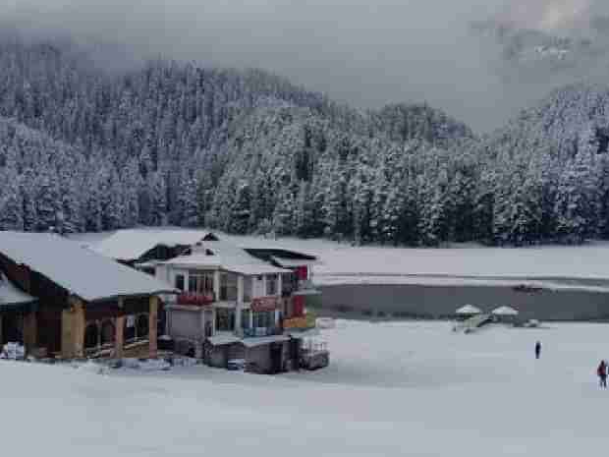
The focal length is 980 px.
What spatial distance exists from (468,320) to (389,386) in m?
30.5

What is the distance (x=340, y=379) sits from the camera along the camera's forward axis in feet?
146

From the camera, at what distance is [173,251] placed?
182 ft

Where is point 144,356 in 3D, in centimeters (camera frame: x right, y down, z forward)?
(-710, 568, 4419)

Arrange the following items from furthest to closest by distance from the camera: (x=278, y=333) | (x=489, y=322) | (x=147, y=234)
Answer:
(x=489, y=322), (x=147, y=234), (x=278, y=333)

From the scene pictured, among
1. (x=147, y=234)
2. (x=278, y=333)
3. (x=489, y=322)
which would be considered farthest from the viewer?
(x=489, y=322)

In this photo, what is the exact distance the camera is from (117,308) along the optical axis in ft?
141

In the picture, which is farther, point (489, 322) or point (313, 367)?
point (489, 322)

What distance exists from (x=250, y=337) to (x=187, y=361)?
13.0 feet

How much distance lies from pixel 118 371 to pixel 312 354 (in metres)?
13.7

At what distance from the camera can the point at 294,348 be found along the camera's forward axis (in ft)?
164

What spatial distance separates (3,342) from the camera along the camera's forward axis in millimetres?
41776

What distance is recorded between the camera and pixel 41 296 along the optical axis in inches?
1660

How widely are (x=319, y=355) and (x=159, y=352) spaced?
8146mm

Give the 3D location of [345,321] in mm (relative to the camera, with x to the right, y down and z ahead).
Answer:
(2875, 6561, 69157)

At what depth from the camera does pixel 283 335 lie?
49223 mm

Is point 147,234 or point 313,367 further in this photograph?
point 147,234

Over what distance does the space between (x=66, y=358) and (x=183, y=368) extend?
4.93 metres

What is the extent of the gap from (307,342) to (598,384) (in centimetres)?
1712

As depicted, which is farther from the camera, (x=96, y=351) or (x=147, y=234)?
(x=147, y=234)

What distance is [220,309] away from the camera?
158 feet

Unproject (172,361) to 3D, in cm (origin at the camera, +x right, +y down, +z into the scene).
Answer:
(-591, 593, 4437)

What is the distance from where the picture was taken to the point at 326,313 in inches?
3072
